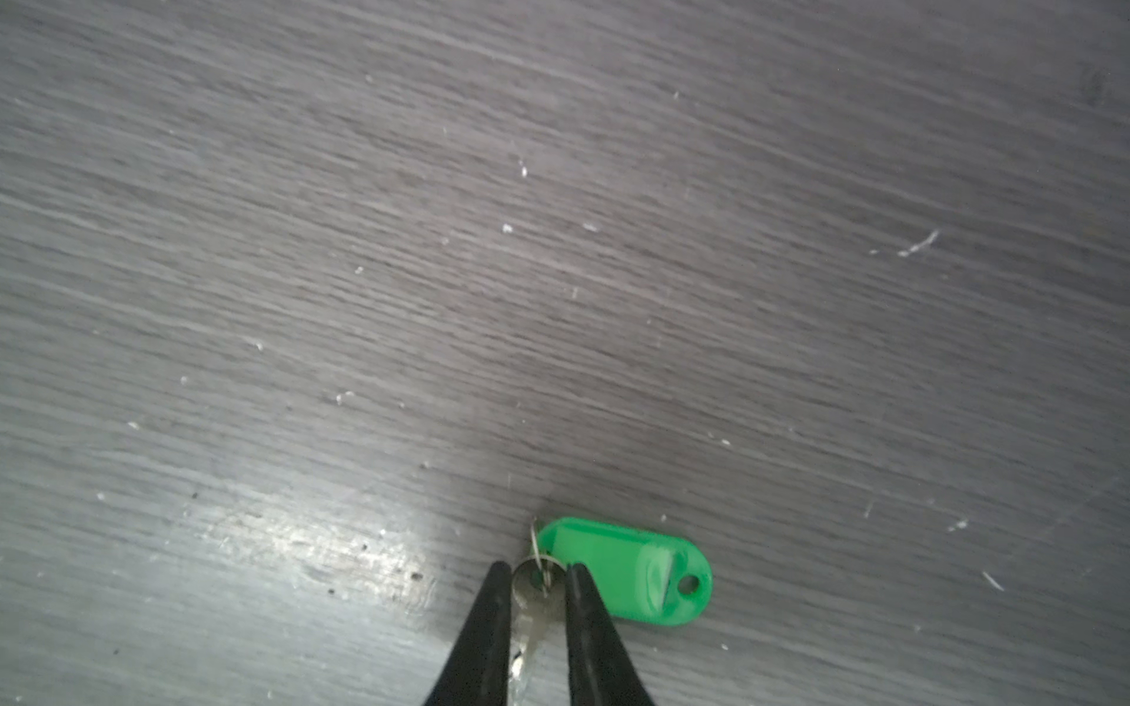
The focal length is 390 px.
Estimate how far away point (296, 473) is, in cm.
10.4
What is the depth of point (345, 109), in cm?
10.2
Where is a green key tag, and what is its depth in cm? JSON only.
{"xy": [653, 577], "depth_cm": 10.0}
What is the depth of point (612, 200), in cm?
10.4
